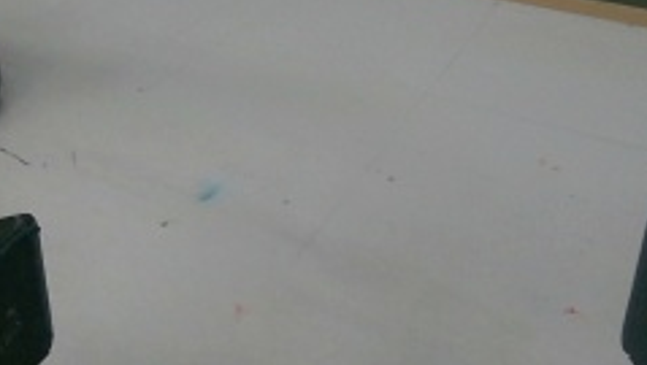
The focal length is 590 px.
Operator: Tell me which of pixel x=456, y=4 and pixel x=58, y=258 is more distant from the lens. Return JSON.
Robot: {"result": "pixel x=456, y=4"}
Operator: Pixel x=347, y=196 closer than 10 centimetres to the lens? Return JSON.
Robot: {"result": false}
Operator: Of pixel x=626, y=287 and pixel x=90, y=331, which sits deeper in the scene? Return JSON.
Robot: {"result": "pixel x=626, y=287"}
